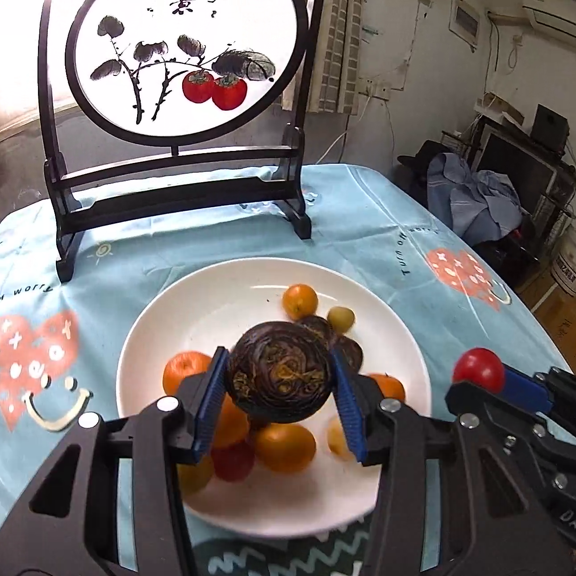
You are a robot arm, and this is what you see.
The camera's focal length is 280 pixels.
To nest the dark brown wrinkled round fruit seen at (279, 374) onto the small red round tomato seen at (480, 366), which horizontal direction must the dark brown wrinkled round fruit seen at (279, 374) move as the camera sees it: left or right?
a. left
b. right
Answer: b. right
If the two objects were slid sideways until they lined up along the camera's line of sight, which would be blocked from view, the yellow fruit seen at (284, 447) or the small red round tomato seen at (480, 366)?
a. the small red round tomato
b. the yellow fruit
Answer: b. the yellow fruit
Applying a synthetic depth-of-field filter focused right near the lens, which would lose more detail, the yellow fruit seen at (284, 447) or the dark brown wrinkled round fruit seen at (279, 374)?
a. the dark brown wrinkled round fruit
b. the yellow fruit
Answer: b. the yellow fruit
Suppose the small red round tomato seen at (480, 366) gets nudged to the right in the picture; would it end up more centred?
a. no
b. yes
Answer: a. no
